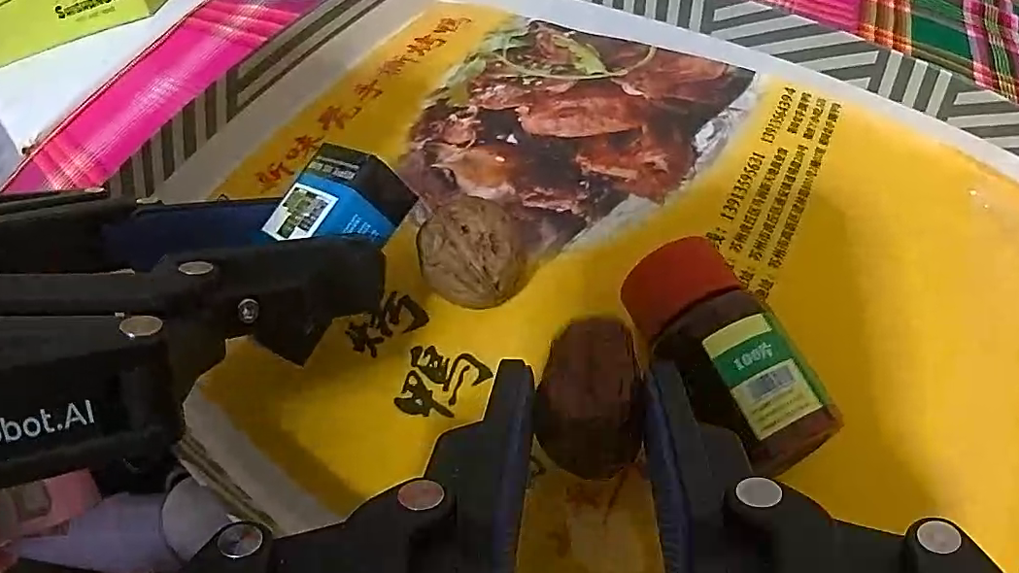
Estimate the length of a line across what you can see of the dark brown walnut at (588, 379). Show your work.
Actual span ~ 3.4 cm
Edges: (588, 318), (588, 478)
Span in the image = 478 - 318 = 160 px
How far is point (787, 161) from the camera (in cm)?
19.8
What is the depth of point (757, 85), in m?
0.23
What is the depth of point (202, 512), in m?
0.11
